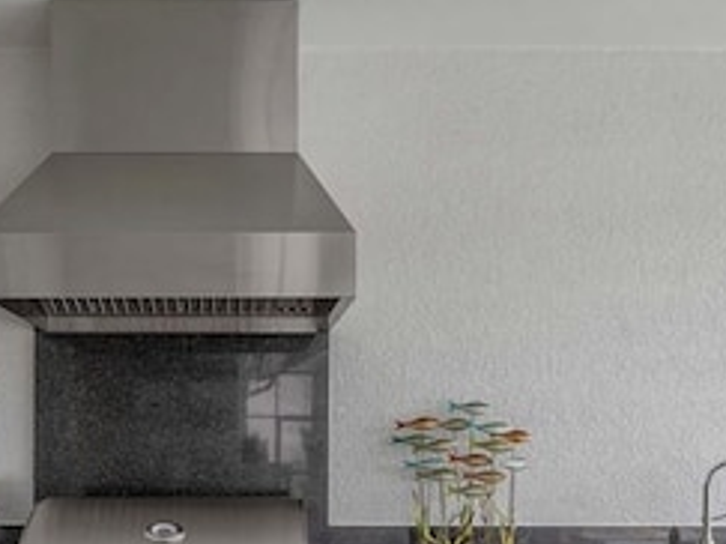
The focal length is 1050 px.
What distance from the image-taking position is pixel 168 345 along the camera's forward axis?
3.52 meters

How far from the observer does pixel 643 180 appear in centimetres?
393

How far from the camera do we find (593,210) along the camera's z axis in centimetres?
389

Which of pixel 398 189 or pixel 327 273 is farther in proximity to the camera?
pixel 398 189

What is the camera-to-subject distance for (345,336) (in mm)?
3682

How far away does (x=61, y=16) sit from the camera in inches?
125

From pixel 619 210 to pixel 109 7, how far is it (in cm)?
187

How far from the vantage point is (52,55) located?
3.17 meters

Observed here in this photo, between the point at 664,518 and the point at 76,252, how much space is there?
224 centimetres

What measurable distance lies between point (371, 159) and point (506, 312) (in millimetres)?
702

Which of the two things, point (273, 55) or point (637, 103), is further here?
point (637, 103)

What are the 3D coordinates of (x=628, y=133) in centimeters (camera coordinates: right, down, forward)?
(88, -46, 394)

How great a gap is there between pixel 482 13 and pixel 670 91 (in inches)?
32.6

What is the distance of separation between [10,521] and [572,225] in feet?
7.19

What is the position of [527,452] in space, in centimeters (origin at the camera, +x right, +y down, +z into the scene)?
(55, 63, 373)

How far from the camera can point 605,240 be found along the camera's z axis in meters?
3.88

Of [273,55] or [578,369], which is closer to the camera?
[273,55]

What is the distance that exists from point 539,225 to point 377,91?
73cm

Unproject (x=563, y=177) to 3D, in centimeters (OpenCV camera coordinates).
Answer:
(66, -31, 389)

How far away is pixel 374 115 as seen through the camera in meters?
3.80

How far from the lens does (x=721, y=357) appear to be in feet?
12.8
